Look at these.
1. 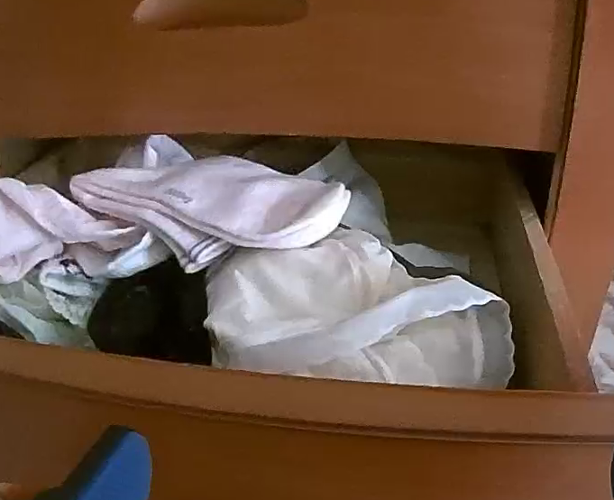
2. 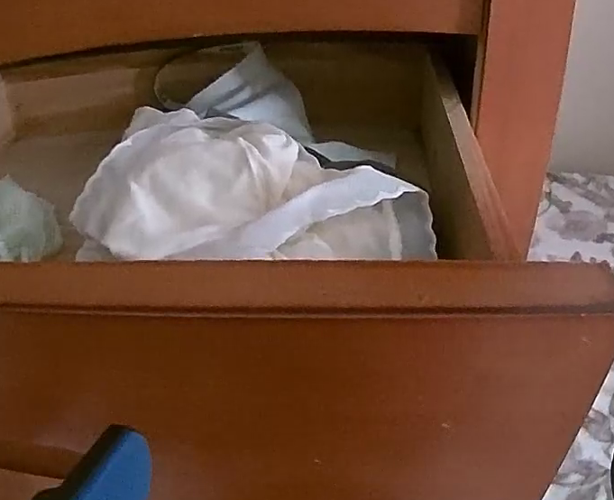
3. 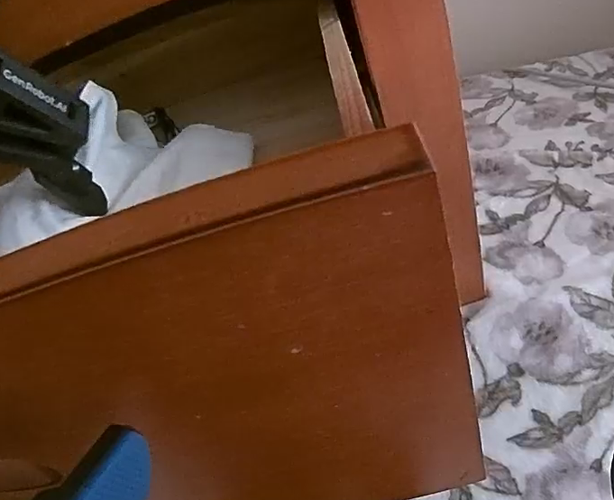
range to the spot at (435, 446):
0.162 m
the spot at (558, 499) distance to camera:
0.271 m
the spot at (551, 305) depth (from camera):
0.368 m
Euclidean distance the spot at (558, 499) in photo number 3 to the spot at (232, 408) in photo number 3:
0.232 m
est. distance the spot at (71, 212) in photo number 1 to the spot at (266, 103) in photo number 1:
0.122 m
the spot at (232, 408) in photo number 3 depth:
0.141 m
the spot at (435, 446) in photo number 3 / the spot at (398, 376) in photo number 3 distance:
0.042 m
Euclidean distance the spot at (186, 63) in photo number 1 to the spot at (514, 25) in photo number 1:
0.181 m
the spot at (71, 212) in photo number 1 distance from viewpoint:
0.271 m
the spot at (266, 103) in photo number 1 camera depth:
0.303 m
